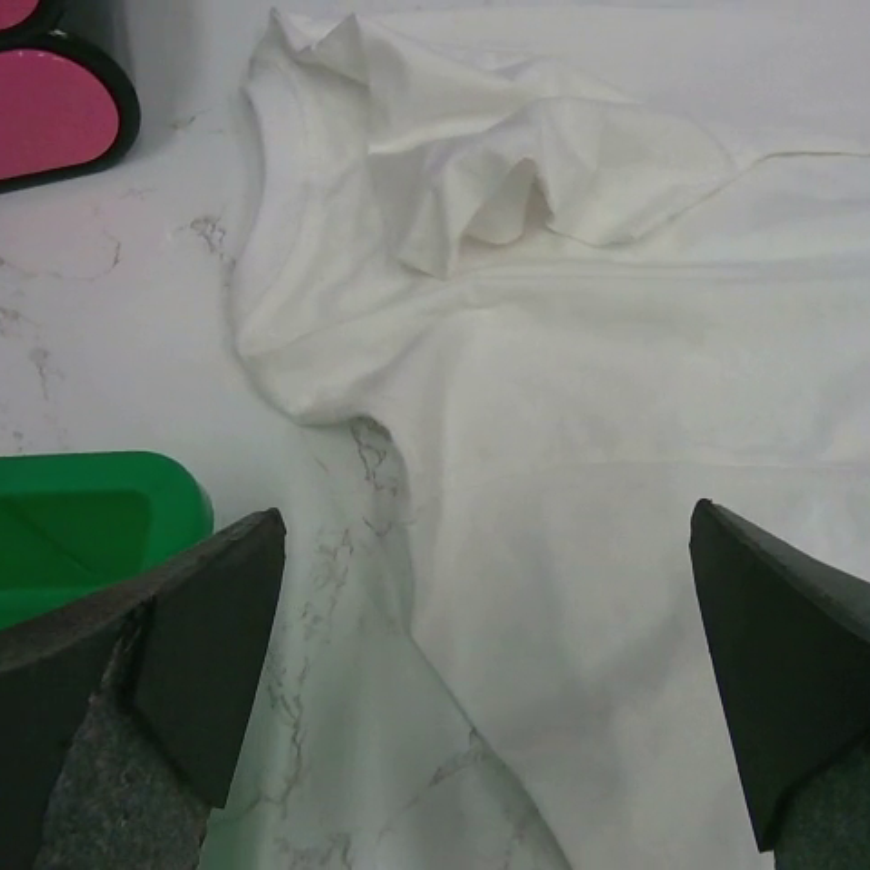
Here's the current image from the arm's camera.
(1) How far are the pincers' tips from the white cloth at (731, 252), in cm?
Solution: 19.8 cm
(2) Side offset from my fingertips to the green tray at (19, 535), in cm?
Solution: left by 12.5 cm
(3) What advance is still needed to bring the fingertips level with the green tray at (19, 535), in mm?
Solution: 19 mm
